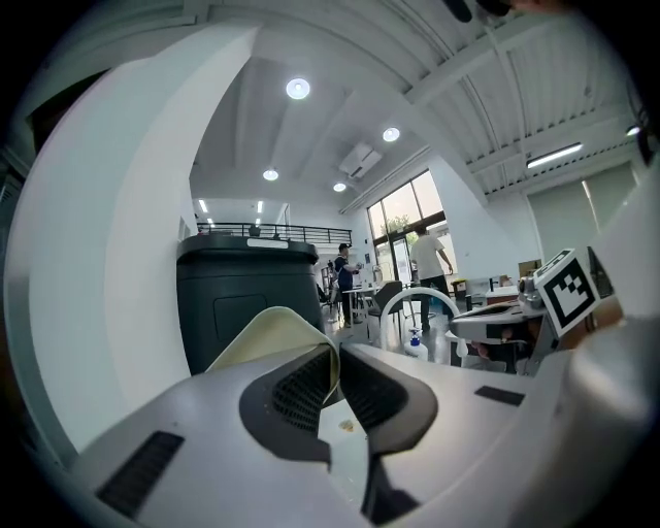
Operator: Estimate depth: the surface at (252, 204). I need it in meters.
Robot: 5.57m.
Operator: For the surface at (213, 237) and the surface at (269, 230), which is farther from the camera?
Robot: The farther one is the surface at (269, 230).
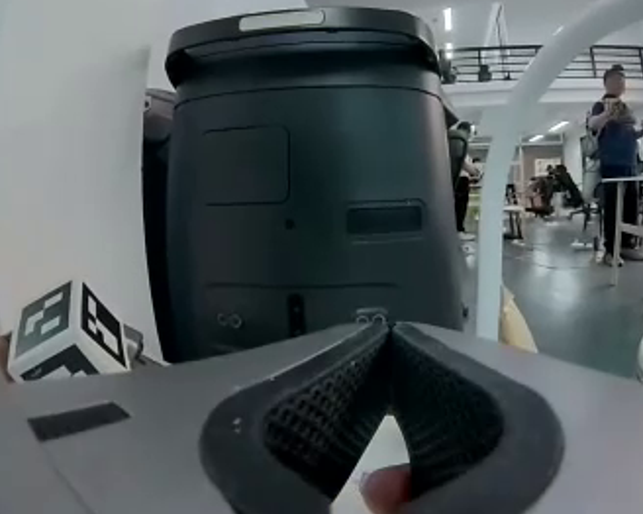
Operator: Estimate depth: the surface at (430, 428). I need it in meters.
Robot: 0.09m.
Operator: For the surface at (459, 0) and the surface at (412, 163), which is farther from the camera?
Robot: The farther one is the surface at (459, 0).
